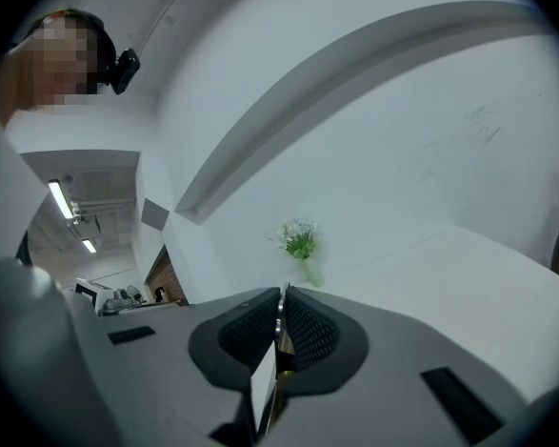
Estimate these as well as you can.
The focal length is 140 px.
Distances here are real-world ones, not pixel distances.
* **distance from pixel x=225, y=253 to pixel x=314, y=279:** 63.8 cm
* **front-most of pixel x=406, y=257, pixel x=221, y=257:** Pixel x=406, y=257
* **Euclidean pixel x=221, y=220–pixel x=403, y=228:** 93.4 cm
* **pixel x=223, y=269 depth (from camera):** 97.2 cm
* **pixel x=403, y=228 camera distance:** 40.2 cm
* **larger camera distance pixel x=314, y=279 or pixel x=225, y=253:** Pixel x=225, y=253
* **viewer distance to pixel x=221, y=220:** 88.5 cm
